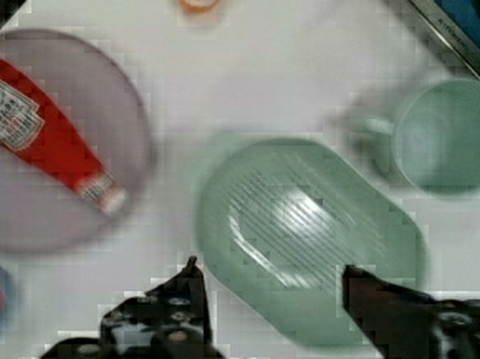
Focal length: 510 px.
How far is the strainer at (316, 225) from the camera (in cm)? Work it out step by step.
Physical size ≈ 18.6 cm
Opposite edges: (249, 305), (360, 175)
Apparent size = sqrt((360 - 249)^2 + (305 - 175)^2) = 171 px
Distance = focal length * physical size / apparent size = 510 * 18.6 / 171 = 55.5 cm
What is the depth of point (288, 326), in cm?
55.3
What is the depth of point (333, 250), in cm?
56.0
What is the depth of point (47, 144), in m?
0.537
